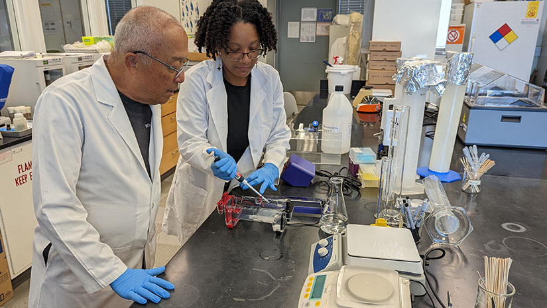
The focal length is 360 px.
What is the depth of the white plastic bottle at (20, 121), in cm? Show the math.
Opposite edges: (20, 113), (20, 131)
Actual span ≈ 10.9 cm
Apparent span = 131 - 113 = 18 px
Depth = focal length · actual span / apparent span = 360 · 10.9 / 18 = 218.0 cm
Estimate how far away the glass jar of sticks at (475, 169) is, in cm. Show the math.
Opposite edges: (475, 145), (475, 194)
Actual span ≈ 20.5 cm
Apparent span = 194 - 145 = 49 px
Depth = focal length · actual span / apparent span = 360 · 20.5 / 49 = 150.6 cm
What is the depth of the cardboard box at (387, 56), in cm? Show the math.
Opposite edges: (369, 56), (401, 56)
Actual span ≈ 31.6 cm
Apparent span = 401 - 369 = 32 px
Depth = focal length · actual span / apparent span = 360 · 31.6 / 32 = 355.5 cm
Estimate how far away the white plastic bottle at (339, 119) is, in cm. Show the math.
Opposite edges: (339, 84), (335, 153)
Actual span ≈ 35.8 cm
Apparent span = √((339 - 335)² + (153 - 84)²) = 69 px
Depth = focal length · actual span / apparent span = 360 · 35.8 / 69 = 186.8 cm
